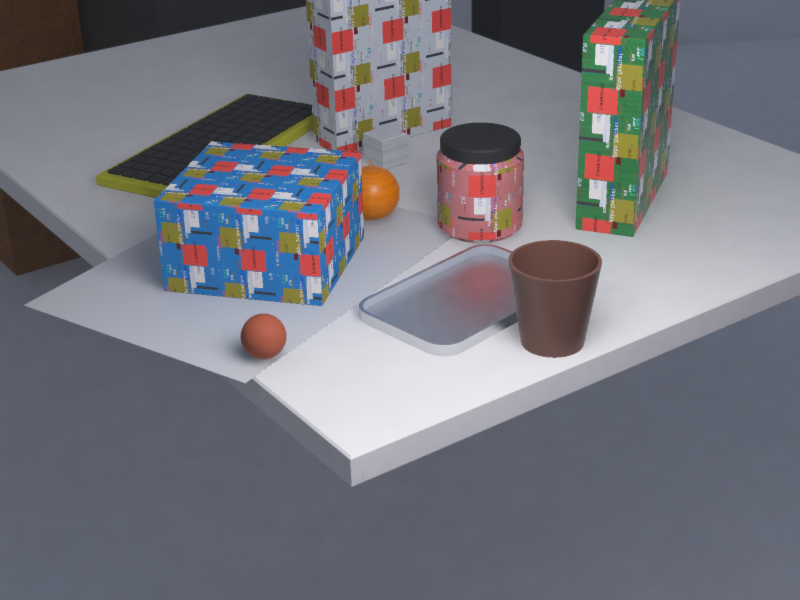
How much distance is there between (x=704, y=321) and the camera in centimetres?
125.9

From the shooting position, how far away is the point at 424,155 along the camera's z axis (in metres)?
1.601

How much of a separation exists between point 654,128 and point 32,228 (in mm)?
2115

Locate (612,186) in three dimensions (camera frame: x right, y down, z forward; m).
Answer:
(0.214, -0.114, 1.375)

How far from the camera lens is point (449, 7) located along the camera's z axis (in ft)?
5.285

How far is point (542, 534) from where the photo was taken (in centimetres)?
231.9

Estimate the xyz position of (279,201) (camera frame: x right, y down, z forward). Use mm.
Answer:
(-111, -90, 1256)

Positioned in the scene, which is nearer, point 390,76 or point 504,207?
point 504,207

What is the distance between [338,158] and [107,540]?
3.978 ft

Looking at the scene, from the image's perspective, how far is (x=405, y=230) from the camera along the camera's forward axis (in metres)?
1.419

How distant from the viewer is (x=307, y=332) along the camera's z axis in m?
1.233

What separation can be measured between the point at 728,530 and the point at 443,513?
48.5cm

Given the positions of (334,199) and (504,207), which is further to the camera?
(504,207)

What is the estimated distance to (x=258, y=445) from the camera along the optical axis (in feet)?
8.452

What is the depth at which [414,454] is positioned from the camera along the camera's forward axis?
1.098 metres

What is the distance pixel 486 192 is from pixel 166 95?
0.622 m

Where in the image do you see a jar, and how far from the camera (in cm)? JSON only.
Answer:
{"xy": [480, 182], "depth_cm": 135.0}

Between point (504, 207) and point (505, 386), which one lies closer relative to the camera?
point (505, 386)

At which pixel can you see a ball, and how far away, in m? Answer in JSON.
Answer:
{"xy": [263, 336], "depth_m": 1.168}
